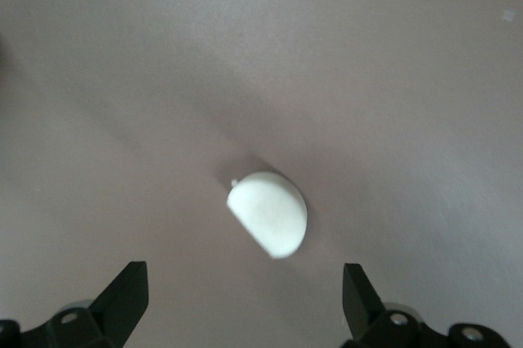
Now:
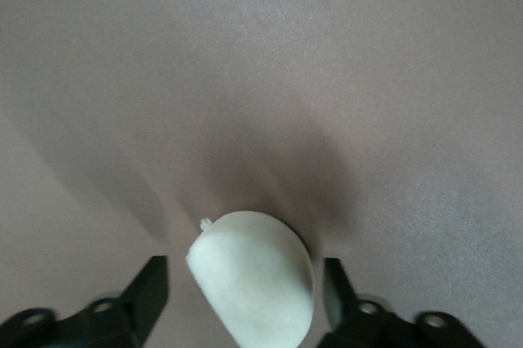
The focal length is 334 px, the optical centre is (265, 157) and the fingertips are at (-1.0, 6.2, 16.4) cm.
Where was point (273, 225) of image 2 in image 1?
[279, 176]
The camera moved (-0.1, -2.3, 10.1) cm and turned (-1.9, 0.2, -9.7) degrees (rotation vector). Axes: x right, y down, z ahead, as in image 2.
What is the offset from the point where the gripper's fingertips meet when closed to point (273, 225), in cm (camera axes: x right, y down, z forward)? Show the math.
Same point in image 1: (279, 176)
Lens distortion: small
Without the rotation = (279, 176) rotated by (1.9, -0.2, 9.7) degrees = (275, 167)
Shift in y = 167 − 225 = -58 px
Pixels from centre = 167 − 157 = 10 px
Depth = (focal length × move down − pixels from centre × move ahead) / shift = (334 × (-2.3) − 10 × 10.1) / (-58) = (-768.2 − 101) / (-58) = -869.2 / (-58) = 15.0 cm
Right of the camera = (x − centre x) × depth / focal length = (273 − 265) × 15.0 / 334 = 0.4 cm
Down from the camera = (y − centre y) × depth / focal length = (225 − 157) × 15.0 / 334 = 3.1 cm
From the fingertips = (right, down, depth) − fingertips = (0.4, 3.1, 15.0) − (-1.0, 6.2, 16.4) = (1.4, -3.1, -1.4) cm
Would closing now pinch that exact spot? no
